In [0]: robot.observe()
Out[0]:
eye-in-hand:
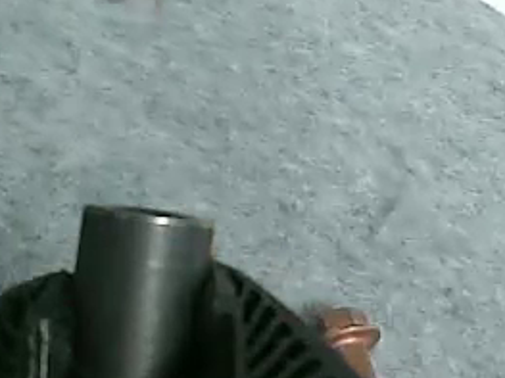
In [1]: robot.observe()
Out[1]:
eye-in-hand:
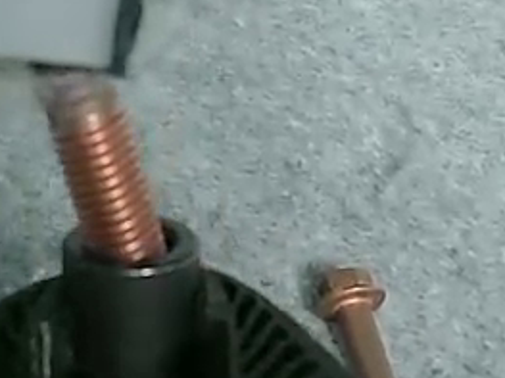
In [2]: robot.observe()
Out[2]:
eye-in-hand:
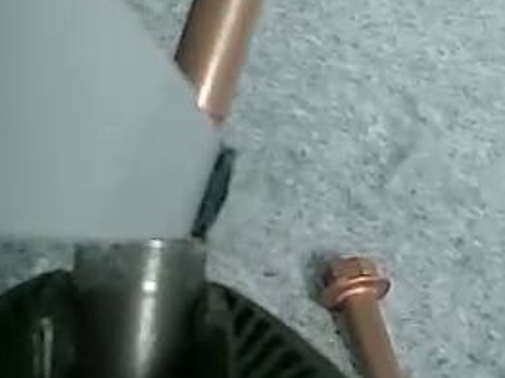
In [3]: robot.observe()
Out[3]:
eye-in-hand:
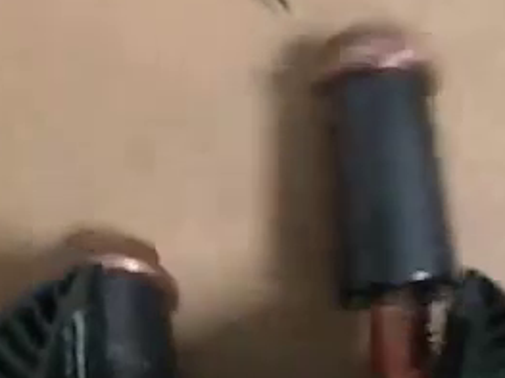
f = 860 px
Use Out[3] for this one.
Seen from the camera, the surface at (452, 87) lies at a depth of 158mm.
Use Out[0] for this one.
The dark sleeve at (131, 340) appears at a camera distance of 126mm.
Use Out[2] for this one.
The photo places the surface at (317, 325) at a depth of 246mm.
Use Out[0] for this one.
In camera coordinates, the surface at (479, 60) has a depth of 416mm.
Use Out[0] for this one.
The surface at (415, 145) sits 351mm from the camera.
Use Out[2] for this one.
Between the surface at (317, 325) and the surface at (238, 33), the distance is 136mm.
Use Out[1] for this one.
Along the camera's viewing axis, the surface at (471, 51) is 382mm out.
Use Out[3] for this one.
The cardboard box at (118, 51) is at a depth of 166mm.
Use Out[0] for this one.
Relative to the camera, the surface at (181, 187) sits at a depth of 284mm.
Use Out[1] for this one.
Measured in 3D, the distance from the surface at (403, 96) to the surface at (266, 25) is 60mm.
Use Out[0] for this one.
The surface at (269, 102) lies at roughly 333mm from the camera.
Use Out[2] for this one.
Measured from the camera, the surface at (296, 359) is 106mm away.
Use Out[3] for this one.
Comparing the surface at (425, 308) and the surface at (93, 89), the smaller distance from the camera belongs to the surface at (425, 308).
